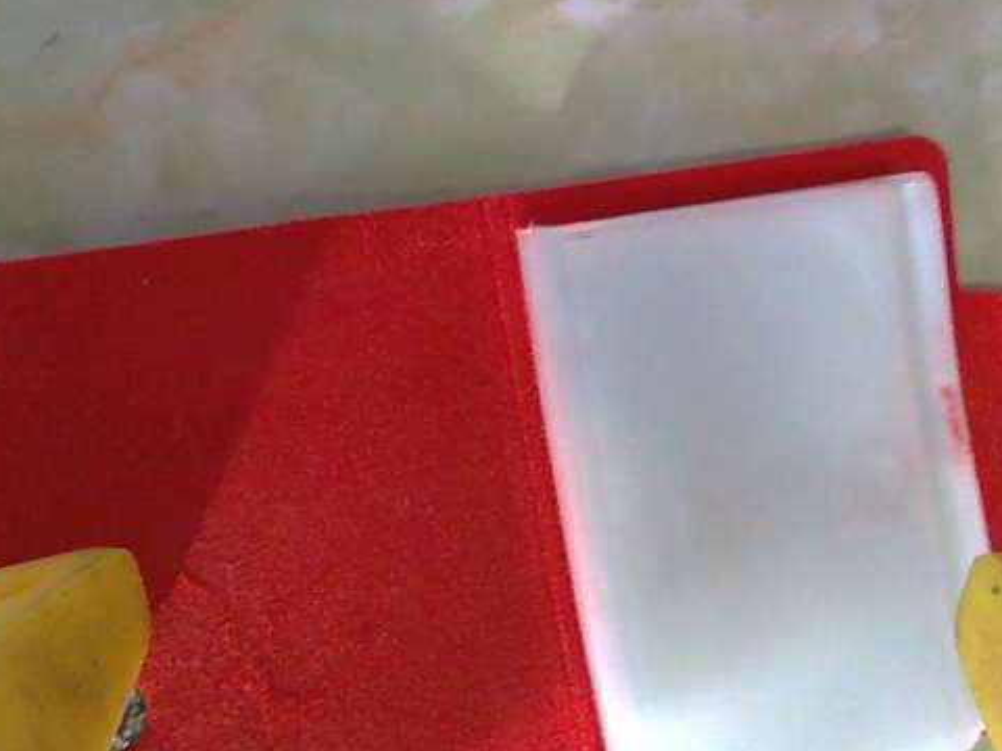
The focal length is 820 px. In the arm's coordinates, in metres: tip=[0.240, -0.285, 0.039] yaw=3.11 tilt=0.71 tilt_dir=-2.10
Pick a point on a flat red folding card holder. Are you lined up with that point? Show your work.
Flat red folding card holder: at (291, 455)
Where the gripper would land, going straight down: (489, 512)
Error right in the picture ≈ -0.027 m
Error up in the picture ≈ 0.008 m
Picture right, in the arm's axes = (cos(yaw), sin(yaw)) = (cos(3.11), sin(3.11)) = (-1.000, 0.032)
Picture up, in the arm's axes = (-sin(yaw), cos(yaw)) = (-0.032, -1.000)
Move = error right × picture right + error up × picture up = -0.027 × (-1.000, 0.032) + 0.008 × (-0.032, -1.000) = (0.027, -0.009) m
Goal = tip + move = (0.240, -0.285) + (0.027, -0.009) = (0.267, -0.294) m
Length of the move = √(0.027² + (-0.009)²) = 0.028 m
Lined up (within 0.02 m)? 0.028 ≥ 0.02, so no
